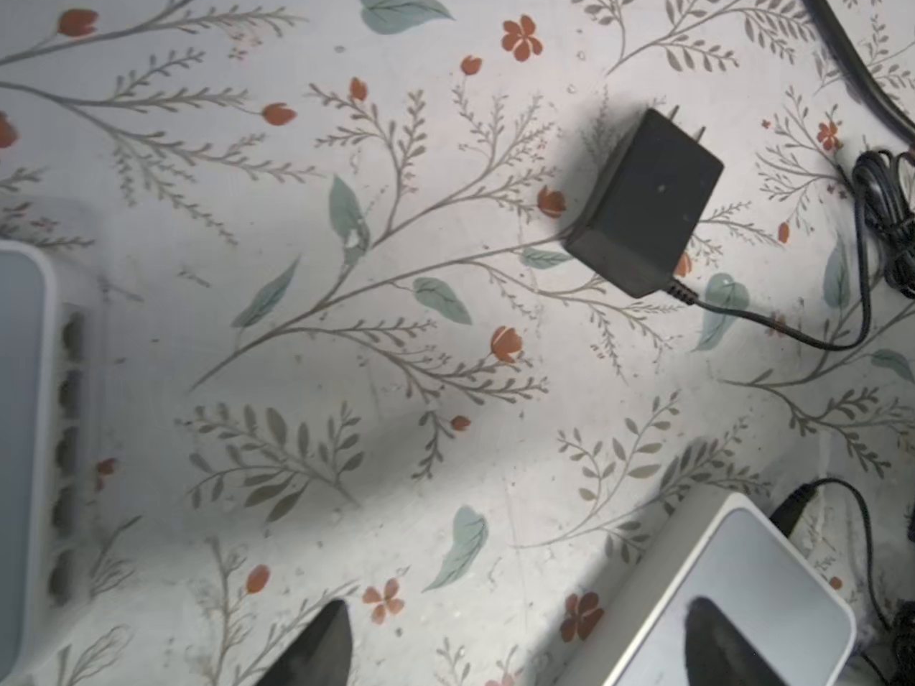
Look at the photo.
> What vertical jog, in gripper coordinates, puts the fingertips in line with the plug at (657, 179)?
up 63 millimetres
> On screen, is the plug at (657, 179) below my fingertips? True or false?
false
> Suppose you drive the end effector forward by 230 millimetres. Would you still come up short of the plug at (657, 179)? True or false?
false
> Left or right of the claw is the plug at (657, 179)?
right
